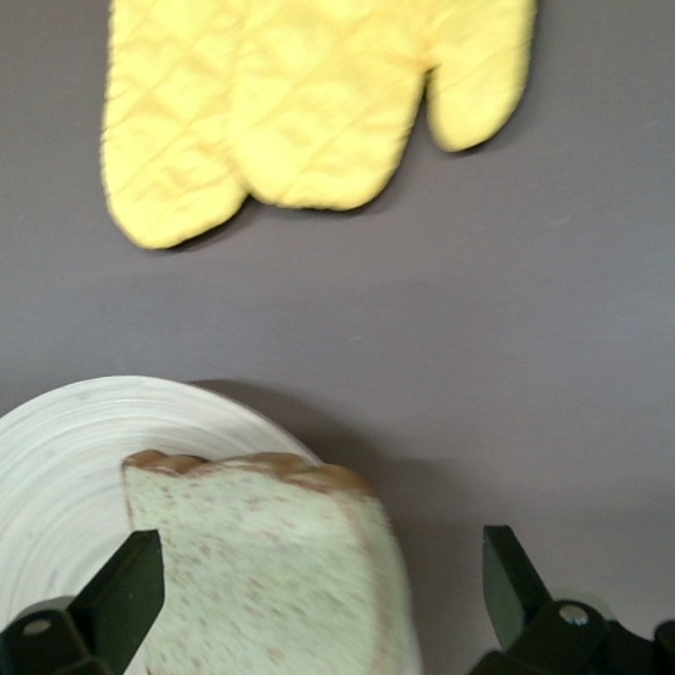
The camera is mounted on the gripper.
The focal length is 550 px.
How far above or below the gripper's pointing line does the bread sit in the in-hand camera, in mm?
down by 46 mm

For the bread, what's the left/right correction for the gripper, in mm?
left by 30 mm

If I wanted my jaws lined up with the mitts, how far would I slide sideways, in mm?
left by 15 mm

How far ahead of the fingertips is the plate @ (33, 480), measured along the gripper's pointing direction, in mm?
130 mm

How much further along its pointing direction must the tool tip go to reach the level of the bread, in mm?
68 mm

Depth reading at the mitts, in mm?
280 mm

